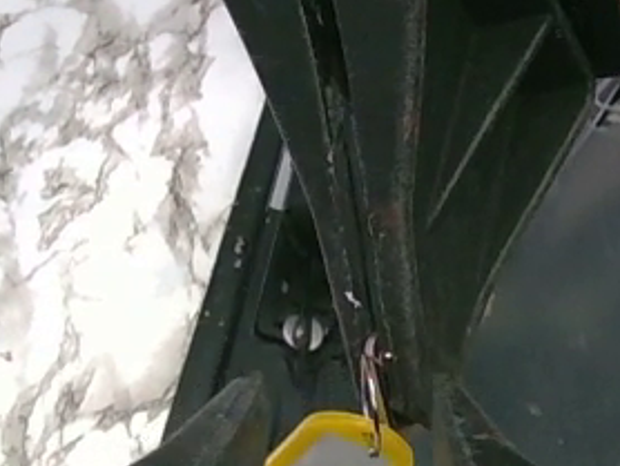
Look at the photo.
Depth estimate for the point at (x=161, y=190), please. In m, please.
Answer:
about 0.668 m
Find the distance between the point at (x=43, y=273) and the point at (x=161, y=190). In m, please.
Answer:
about 0.110 m
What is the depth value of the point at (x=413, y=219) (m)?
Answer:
about 0.150 m
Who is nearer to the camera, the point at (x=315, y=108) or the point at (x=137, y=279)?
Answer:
the point at (x=315, y=108)
